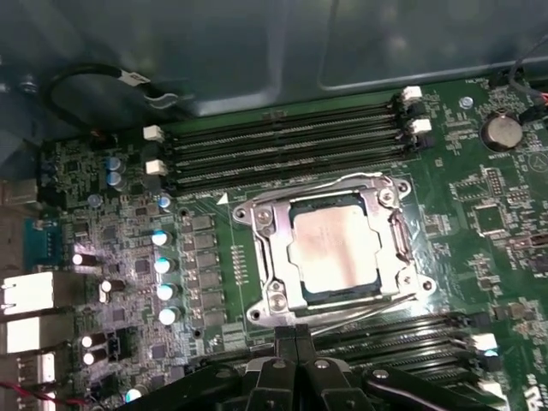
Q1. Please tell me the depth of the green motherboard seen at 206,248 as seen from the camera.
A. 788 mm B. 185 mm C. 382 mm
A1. B.

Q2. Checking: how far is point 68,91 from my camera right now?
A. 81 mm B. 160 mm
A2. B.

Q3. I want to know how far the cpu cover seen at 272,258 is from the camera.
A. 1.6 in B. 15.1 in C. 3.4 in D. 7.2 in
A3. D.

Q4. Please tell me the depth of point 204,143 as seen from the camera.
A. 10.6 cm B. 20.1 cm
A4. B.

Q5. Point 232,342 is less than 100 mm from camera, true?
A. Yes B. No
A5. B.

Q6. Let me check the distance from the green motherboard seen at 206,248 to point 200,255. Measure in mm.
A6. 5 mm

